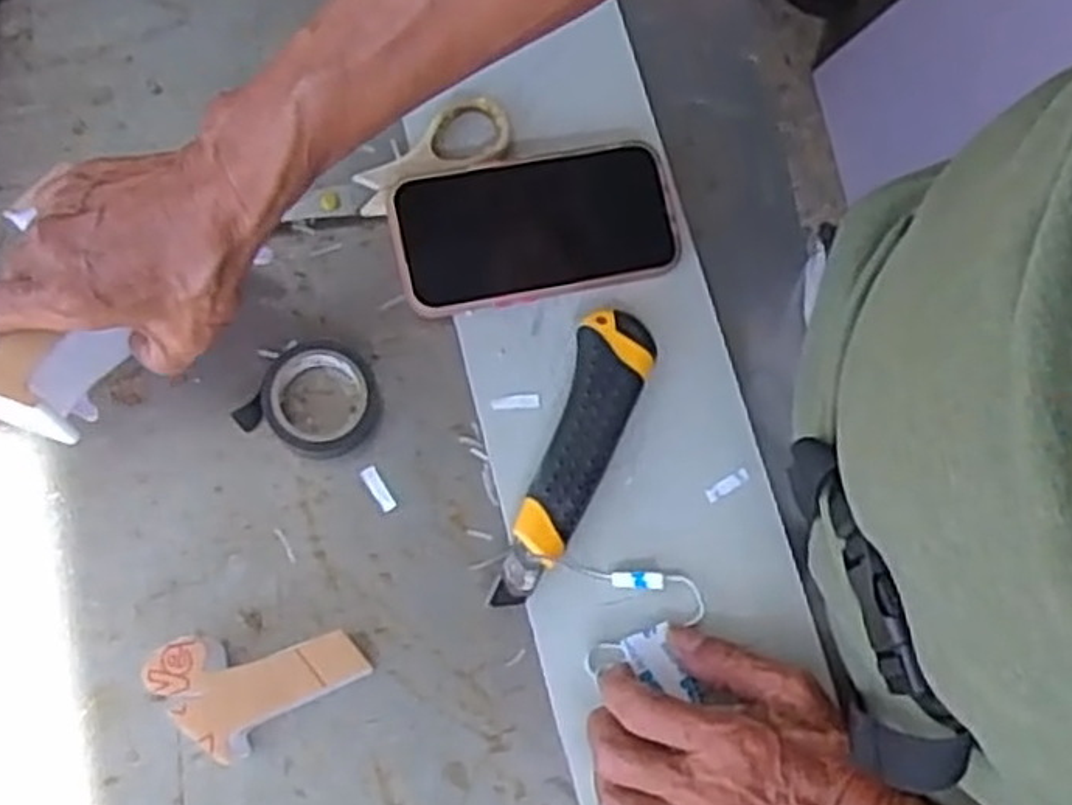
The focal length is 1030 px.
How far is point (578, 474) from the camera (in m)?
0.519
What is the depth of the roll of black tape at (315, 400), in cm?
52.8
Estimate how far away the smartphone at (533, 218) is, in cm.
55.1
